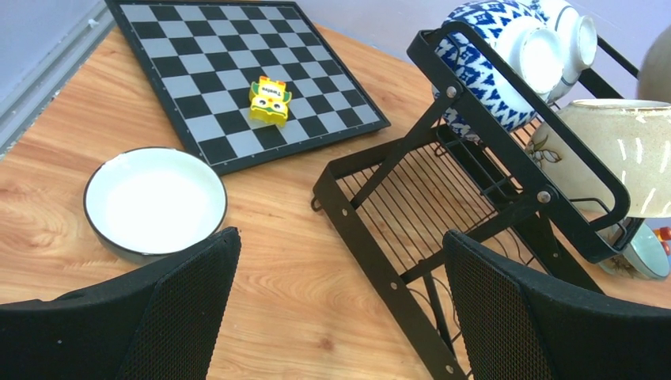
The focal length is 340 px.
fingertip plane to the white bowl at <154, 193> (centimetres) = 12.8
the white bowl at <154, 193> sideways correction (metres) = 0.185 to the left
